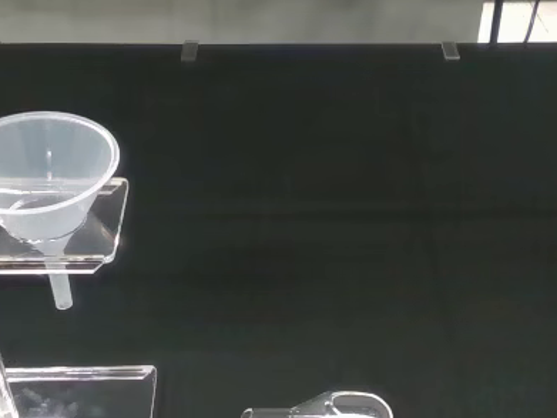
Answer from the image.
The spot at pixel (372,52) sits 104.7 cm from the camera.
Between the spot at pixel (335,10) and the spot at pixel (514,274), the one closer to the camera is the spot at pixel (514,274).
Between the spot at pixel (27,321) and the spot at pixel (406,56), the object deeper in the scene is the spot at pixel (406,56).
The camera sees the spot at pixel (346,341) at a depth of 67.3 cm.
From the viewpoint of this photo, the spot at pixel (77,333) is 68.0 cm away.
